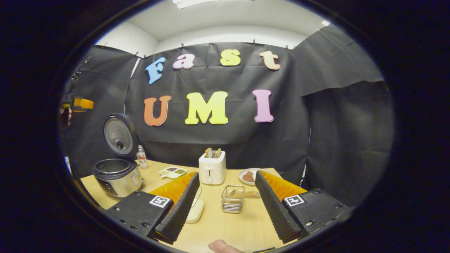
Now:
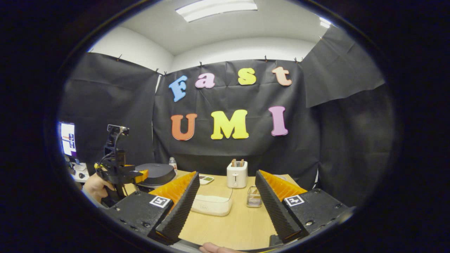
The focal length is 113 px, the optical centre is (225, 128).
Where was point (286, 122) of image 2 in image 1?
[272, 108]
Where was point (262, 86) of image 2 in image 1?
[247, 68]
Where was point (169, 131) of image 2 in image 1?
[142, 116]
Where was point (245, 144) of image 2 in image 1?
[224, 131]
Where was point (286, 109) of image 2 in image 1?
[272, 93]
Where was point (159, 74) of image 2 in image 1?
[138, 58]
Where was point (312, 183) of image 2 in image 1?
[299, 178]
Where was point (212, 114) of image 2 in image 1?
[188, 95]
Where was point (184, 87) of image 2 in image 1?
[161, 68]
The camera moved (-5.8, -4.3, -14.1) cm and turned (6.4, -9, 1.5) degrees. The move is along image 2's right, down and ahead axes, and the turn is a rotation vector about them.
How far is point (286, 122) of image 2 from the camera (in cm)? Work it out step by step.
Match in image 1: (272, 108)
Lens distortion: too large to triangulate
Depth ≈ 98.8 cm
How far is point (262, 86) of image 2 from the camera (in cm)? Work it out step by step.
Match in image 1: (247, 68)
Lens distortion: too large to triangulate
Depth ≈ 108.5 cm
